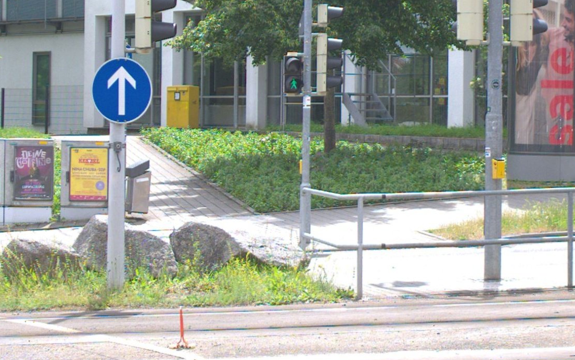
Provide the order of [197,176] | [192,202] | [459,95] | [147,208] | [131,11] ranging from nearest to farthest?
[147,208]
[192,202]
[197,176]
[459,95]
[131,11]

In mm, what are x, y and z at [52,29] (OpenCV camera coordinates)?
(-9205, -5824, 69503)

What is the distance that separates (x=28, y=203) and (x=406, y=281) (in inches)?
423

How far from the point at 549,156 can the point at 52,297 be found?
1702 cm

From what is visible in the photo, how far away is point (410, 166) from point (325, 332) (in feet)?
64.1

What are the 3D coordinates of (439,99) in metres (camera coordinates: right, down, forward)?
(3.86, -2.02, 45.08)

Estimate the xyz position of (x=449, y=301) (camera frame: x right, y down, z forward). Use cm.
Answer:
(151, 113, 1670)

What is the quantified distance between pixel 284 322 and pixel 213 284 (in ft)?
6.80

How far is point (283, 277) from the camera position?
17029 millimetres

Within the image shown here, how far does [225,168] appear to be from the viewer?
34.8 metres

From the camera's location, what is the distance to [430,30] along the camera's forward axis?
33.4 metres

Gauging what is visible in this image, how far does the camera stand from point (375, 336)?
43.7 ft

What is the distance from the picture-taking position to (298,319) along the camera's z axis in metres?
15.0

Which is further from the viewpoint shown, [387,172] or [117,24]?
[117,24]

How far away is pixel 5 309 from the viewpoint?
52.6 ft

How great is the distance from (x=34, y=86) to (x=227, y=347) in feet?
192

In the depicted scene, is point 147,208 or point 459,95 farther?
point 459,95

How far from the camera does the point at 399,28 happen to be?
32.8 meters

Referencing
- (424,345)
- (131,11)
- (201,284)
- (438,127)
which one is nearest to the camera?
(424,345)

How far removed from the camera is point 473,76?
43.8m

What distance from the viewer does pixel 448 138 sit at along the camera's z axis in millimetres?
40745

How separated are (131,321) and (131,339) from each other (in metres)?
1.79
